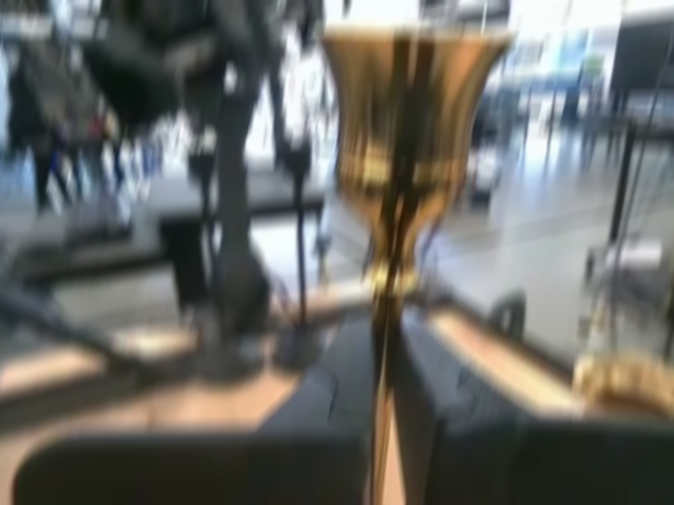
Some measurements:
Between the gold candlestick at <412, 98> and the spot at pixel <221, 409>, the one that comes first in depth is the gold candlestick at <412, 98>.
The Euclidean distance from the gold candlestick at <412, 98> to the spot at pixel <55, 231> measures 121 cm.
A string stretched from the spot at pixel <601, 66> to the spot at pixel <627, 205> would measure 225 cm.
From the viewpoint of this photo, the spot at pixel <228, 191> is 61 cm away.
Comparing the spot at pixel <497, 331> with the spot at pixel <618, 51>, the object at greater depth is the spot at pixel <618, 51>.
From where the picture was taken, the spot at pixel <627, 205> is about 313 cm away.
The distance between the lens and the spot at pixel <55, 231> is 108 cm.
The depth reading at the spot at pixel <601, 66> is 460 cm.
